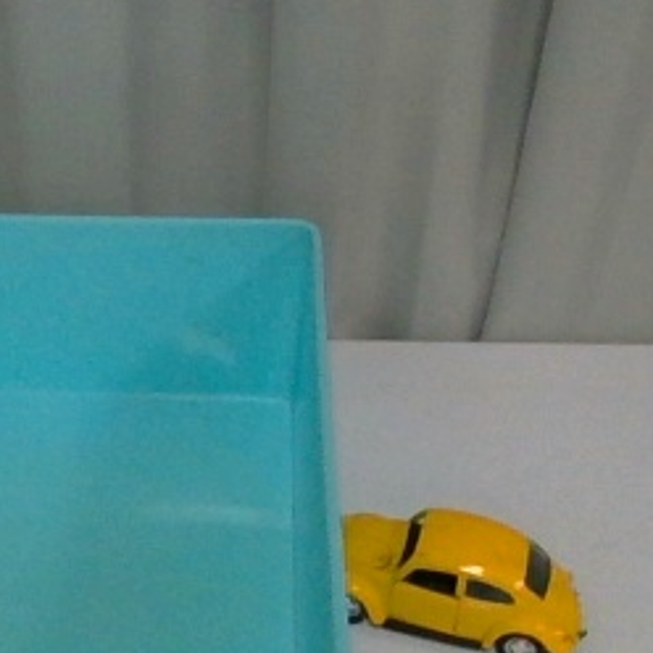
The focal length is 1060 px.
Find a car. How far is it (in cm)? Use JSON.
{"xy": [462, 585], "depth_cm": 39.8}
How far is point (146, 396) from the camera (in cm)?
55.0
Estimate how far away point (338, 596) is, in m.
0.297
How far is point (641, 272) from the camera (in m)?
0.575
